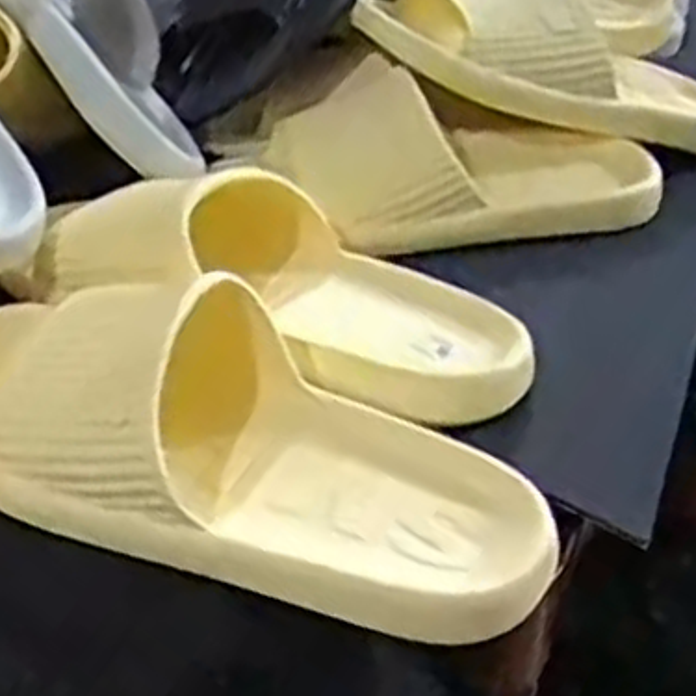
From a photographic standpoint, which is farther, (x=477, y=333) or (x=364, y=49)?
(x=364, y=49)

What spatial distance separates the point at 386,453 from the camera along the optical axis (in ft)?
1.574

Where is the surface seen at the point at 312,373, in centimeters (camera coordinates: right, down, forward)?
(-1.5, 1.1, 51.6)

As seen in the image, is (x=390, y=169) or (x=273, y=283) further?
(x=390, y=169)

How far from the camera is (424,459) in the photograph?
47.6 centimetres

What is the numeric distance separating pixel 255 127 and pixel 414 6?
116 millimetres

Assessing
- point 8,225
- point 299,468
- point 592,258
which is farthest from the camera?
point 592,258

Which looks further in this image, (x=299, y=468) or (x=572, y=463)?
(x=572, y=463)

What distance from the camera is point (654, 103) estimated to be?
729mm

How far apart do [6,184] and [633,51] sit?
39.3 cm

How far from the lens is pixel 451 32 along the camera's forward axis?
26.45 inches

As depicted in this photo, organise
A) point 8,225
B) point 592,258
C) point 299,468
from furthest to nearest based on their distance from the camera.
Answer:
point 592,258
point 8,225
point 299,468

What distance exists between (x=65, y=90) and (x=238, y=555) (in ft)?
1.001

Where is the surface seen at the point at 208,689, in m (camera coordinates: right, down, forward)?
(-0.053, 0.131, 0.467)

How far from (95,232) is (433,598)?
245 mm

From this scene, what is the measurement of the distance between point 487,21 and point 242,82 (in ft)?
0.502

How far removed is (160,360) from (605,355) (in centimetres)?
31.5

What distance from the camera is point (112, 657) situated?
0.473m

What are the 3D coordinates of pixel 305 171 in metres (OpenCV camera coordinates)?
(-0.024, -0.099, 0.695)

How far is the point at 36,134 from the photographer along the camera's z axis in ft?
2.123

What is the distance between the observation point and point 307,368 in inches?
20.35

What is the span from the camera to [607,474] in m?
0.689

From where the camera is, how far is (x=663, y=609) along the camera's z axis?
2.873 ft
